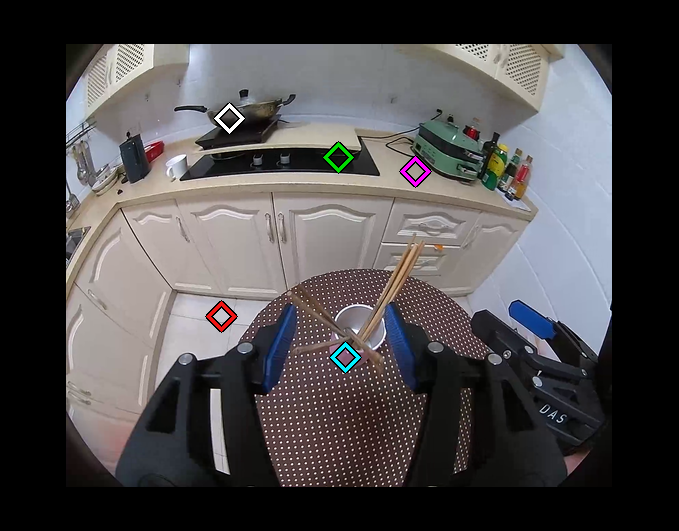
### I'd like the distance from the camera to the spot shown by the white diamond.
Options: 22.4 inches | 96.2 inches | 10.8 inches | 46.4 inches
22.4 inches

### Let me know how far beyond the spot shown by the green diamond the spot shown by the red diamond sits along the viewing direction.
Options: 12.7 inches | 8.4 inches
12.7 inches

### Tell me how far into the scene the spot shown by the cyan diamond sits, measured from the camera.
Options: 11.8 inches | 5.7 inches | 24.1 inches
11.8 inches

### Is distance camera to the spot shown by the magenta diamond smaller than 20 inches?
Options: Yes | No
No

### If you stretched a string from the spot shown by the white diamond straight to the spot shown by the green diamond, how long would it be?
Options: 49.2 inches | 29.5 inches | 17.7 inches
17.7 inches

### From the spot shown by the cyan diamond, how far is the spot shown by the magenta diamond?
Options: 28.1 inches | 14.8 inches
28.1 inches

